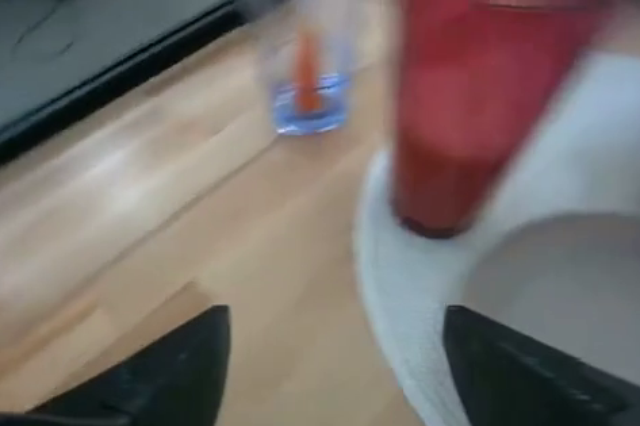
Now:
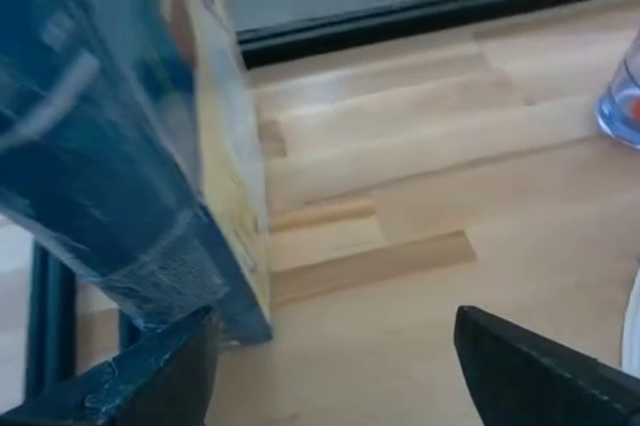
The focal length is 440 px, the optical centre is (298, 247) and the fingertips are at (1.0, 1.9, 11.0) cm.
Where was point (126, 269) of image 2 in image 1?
out of view
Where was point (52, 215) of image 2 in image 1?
out of view
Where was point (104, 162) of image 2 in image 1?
out of view
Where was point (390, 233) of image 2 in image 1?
[120, 319]
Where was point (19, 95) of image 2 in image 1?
out of view
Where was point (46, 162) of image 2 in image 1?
out of view
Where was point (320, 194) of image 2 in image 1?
[31, 316]
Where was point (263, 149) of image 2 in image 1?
out of view
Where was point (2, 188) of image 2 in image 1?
out of view
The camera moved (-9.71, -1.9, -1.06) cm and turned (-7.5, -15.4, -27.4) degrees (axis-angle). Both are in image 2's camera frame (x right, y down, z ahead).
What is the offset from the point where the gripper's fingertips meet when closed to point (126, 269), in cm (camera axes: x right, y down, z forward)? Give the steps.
In image 1: out of view, so can't triangulate
Depth: about 15.8 cm
Right of the camera = (x - centre x) * depth / focal length = (126 - 298) * 15.8 / 440 = -6.2 cm
Down from the camera = (y - centre y) * depth / focal length = (269 - 247) * 15.8 / 440 = 0.8 cm
Offset = (right, down, depth) - fingertips = (-6.2, 0.8, 15.8) - (1.0, 1.9, 11.0) = (-7.2, -1.1, 4.8) cm
If I closed now, would that point be between the fingertips? no
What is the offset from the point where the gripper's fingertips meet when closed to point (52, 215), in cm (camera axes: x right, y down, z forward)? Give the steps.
In image 1: out of view, so can't triangulate
Depth: about 12.6 cm
Right of the camera = (x - centre x) * depth / focal length = (52 - 298) * 12.6 / 440 = -7.0 cm
Down from the camera = (y - centre y) * depth / focal length = (215 - 247) * 12.6 / 440 = -0.9 cm
Offset = (right, down, depth) - fingertips = (-7.0, -0.9, 12.6) - (1.0, 1.9, 11.0) = (-8.0, -2.8, 1.6) cm
If I closed now, would that point be between the fingertips? no
